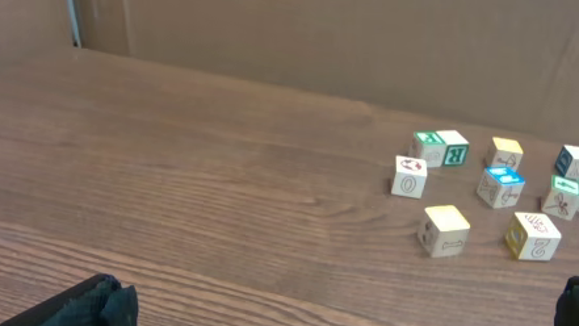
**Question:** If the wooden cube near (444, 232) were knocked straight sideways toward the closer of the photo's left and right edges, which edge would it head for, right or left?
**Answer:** right

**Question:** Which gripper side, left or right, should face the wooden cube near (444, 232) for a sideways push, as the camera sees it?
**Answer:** right

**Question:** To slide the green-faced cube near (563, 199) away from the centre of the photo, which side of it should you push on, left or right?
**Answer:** left

